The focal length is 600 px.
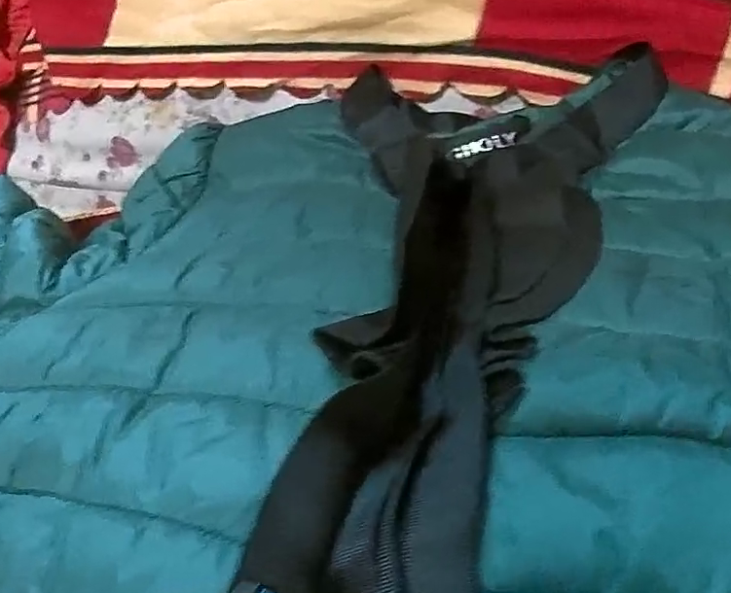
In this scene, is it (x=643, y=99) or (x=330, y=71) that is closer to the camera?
(x=643, y=99)

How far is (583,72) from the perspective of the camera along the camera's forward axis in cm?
30.3

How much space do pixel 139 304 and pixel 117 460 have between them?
9.0 centimetres

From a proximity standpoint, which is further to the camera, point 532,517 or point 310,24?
point 310,24

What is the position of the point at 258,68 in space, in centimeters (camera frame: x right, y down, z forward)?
(-7.4, -14.5, 36.1)

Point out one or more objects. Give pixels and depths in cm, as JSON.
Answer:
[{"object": "jacket", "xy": [620, 409], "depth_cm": 15.1}]

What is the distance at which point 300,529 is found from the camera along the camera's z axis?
135 mm

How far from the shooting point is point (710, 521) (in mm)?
116

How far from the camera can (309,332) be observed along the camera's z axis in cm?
21.0

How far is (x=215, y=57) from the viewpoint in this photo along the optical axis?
0.368 metres

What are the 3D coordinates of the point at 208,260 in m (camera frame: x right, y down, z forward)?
(-0.073, -0.019, 0.273)

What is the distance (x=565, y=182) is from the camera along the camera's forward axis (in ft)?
0.864

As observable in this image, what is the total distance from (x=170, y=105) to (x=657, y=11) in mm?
307

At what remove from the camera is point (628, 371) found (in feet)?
0.534

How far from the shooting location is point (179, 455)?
173 mm

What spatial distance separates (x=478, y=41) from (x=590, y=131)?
85 mm

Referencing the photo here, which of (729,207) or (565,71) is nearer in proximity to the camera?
(729,207)

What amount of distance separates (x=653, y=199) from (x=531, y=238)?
6.9 centimetres
